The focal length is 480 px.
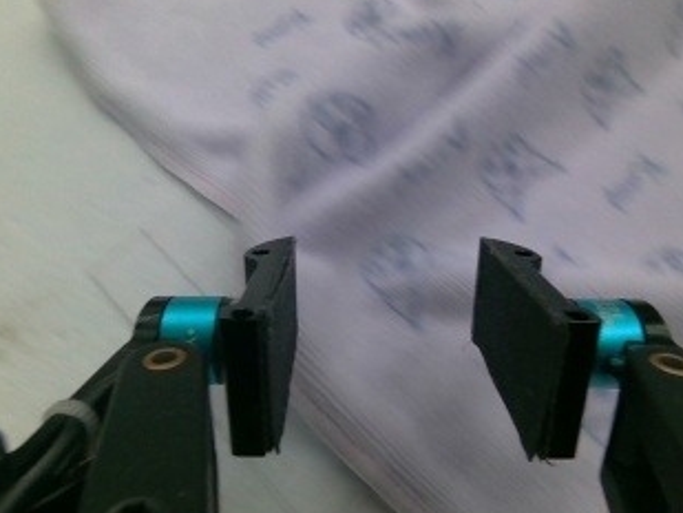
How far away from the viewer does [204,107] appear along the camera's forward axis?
0.176 meters

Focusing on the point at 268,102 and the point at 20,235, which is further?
the point at 268,102

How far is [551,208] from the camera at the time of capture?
146mm

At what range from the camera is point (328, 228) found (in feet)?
0.457

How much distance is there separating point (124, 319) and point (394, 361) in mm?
76

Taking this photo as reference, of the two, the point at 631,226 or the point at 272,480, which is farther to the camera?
the point at 631,226

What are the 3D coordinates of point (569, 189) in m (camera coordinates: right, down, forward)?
(0.071, -0.021, 0.149)

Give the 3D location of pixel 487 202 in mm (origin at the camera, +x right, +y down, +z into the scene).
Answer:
(45, -17, 149)

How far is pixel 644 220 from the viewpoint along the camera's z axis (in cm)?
13.8

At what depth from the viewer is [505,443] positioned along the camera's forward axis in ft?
0.390

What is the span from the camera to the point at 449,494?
0.114 m

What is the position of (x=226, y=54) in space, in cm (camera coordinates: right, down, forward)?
(-4.6, -8.1, 19.0)

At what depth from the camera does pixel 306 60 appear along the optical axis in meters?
0.187

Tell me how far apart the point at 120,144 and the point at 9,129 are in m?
0.043

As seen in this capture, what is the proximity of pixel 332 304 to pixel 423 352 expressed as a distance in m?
0.026

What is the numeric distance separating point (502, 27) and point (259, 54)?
93 millimetres

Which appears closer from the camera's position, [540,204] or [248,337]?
[248,337]

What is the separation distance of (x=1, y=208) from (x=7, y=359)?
0.176 ft

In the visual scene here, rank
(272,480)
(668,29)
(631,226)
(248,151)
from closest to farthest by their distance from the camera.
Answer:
(272,480), (631,226), (248,151), (668,29)

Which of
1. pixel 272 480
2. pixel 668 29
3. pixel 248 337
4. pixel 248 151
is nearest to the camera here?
pixel 248 337

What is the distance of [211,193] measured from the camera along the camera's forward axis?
0.514ft

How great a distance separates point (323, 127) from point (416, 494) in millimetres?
116

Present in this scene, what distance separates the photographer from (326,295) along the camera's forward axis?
126 mm
